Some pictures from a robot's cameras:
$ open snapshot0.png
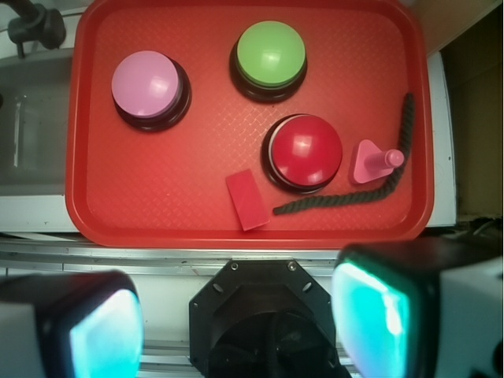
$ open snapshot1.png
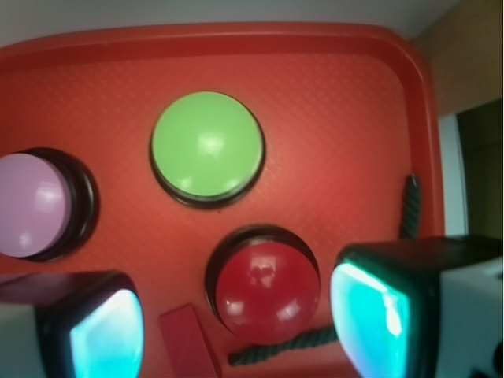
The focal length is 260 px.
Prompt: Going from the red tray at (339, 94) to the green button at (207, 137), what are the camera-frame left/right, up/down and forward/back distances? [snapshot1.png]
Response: left by 103 mm; down by 45 mm; back by 44 mm

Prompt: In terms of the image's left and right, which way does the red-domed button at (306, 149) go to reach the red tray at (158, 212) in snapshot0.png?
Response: left

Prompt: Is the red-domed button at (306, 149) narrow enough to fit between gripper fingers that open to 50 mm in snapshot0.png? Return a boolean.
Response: false

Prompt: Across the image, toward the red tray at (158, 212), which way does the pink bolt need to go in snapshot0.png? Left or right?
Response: left

